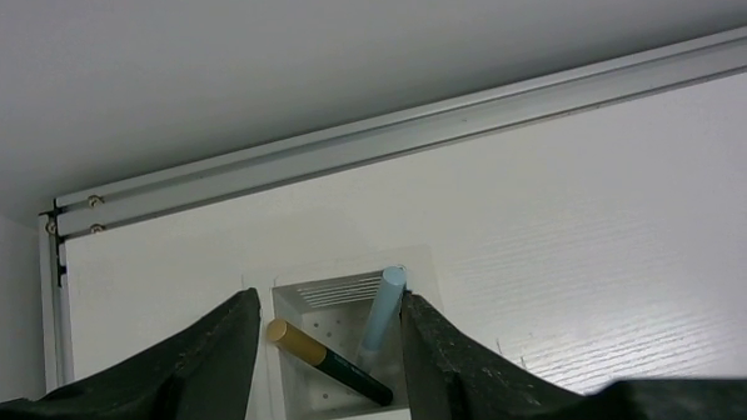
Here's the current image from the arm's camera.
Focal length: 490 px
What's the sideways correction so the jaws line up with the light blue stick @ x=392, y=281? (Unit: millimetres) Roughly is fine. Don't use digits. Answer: twenty-nine millimetres to the right
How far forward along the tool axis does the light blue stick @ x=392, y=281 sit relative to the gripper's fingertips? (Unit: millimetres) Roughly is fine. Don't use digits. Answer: sixty-nine millimetres
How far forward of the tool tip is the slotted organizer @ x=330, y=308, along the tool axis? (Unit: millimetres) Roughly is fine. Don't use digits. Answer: one hundred eight millimetres
